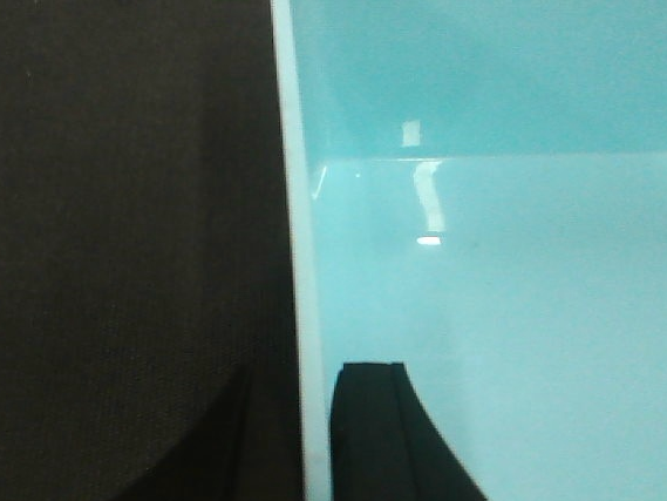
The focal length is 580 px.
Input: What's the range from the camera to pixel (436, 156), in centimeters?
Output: 23.0 cm
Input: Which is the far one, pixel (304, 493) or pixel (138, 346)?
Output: pixel (138, 346)
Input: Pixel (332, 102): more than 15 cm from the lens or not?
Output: yes
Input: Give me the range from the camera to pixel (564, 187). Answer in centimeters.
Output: 23.2 cm
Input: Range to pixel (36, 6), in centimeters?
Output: 28.1 cm
